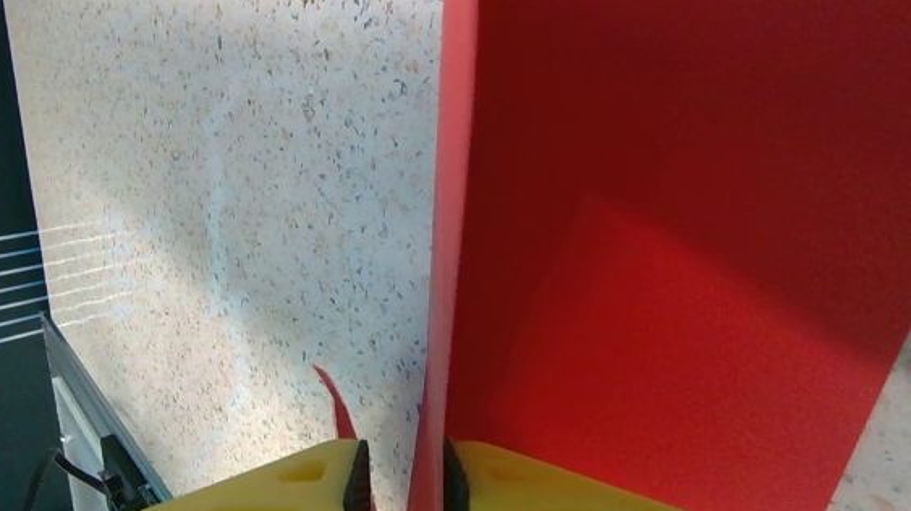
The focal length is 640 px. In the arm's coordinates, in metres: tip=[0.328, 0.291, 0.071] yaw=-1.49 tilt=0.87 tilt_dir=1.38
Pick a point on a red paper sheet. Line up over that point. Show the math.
Red paper sheet: at (672, 304)
Where the gripper would land: (574, 379)
Error right in the image: about 0.014 m
Error up in the image: about 0.018 m
Image right, in the arm's axes = (cos(yaw), sin(yaw)) = (cos(-1.49), sin(-1.49)) = (0.081, -0.997)
Image up, in the arm's axes = (-sin(yaw), cos(yaw)) = (0.997, 0.081)
Move = error right * image right + error up * image up = 0.014 * (0.081, -0.997) + 0.018 * (0.997, 0.081) = (0.019, -0.013) m
New position = tip + move = (0.328, 0.291) + (0.019, -0.013) = (0.347, 0.278) m
Length of the move = sqrt(0.019^2 + (-0.013)^2) = 0.023 m
Lined up before the move (within 0.02 m)? 0.023 >= 0.02, so no
